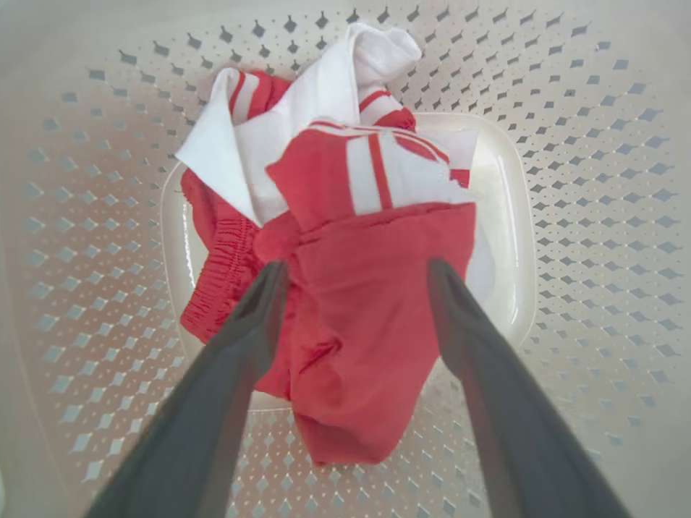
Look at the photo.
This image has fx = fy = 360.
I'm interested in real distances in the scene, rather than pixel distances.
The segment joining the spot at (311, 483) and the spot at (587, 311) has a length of 20.4 cm.
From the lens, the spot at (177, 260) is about 21.7 cm away.
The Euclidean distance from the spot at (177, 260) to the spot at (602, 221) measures 26.1 cm.
